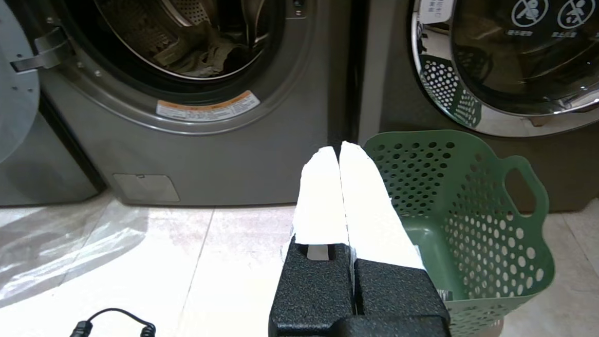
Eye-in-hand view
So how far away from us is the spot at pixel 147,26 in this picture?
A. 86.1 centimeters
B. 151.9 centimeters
A. 86.1 centimeters
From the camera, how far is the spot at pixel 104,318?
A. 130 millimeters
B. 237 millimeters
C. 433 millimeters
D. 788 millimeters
D. 788 millimeters
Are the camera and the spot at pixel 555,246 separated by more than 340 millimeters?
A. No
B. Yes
B. Yes
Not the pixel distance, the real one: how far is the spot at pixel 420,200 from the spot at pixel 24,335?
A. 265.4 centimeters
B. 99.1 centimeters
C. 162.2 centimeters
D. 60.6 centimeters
B. 99.1 centimeters
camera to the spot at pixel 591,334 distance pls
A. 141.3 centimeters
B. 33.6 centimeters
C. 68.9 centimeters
C. 68.9 centimeters
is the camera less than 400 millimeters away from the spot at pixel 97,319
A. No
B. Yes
A. No
